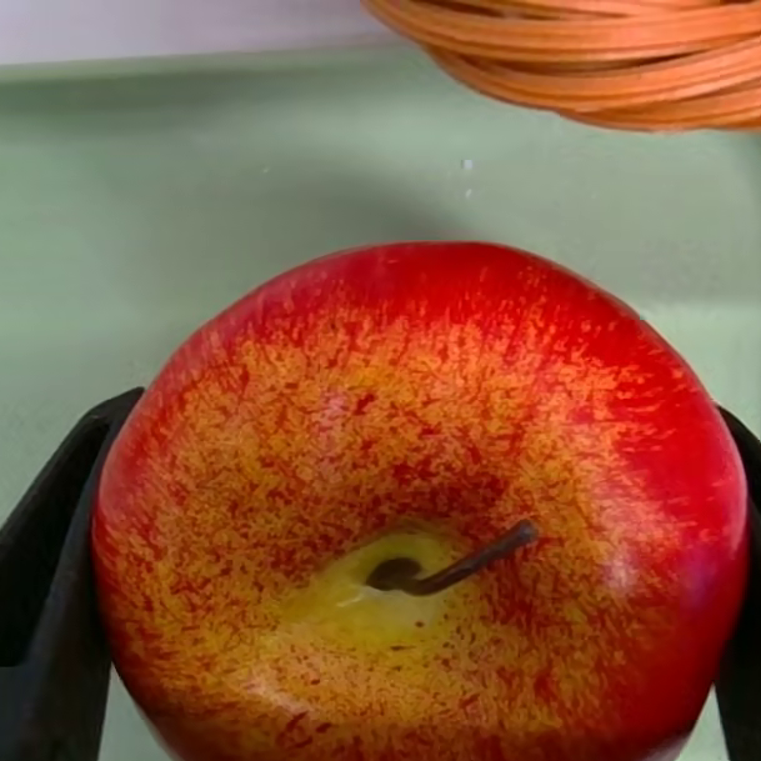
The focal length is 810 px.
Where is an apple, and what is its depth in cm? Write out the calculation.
Pixel: (422, 507)
Edges: (152, 729), (700, 383)
Size in pixels = sqrt((700 - 152)^2 + (729 - 383)^2) = 648 px
Physical size: about 6.6 cm
Depth = focal length * physical size / size in pixels = 810 * 6.6 / 648 = 8.2 cm
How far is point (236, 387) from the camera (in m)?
0.08
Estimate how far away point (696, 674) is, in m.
0.08
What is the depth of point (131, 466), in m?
0.08
